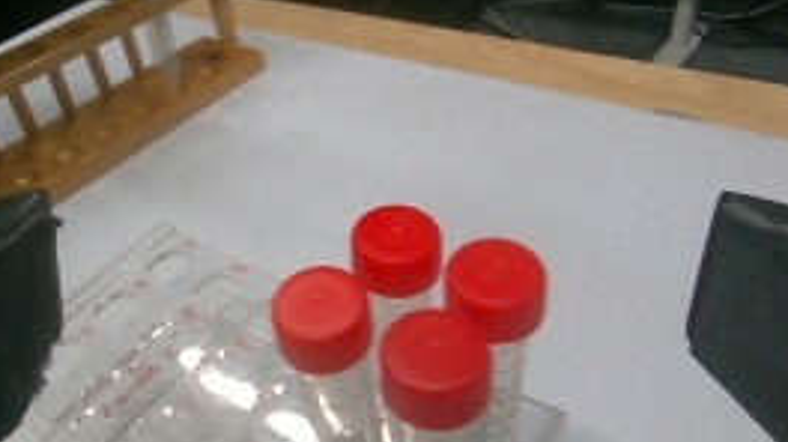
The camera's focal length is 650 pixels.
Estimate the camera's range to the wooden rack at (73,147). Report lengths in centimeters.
41.5 centimeters
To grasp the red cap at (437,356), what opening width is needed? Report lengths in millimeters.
19 millimeters
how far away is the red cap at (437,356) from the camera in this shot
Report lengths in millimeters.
119 millimeters
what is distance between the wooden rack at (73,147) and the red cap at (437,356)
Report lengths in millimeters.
348 millimeters
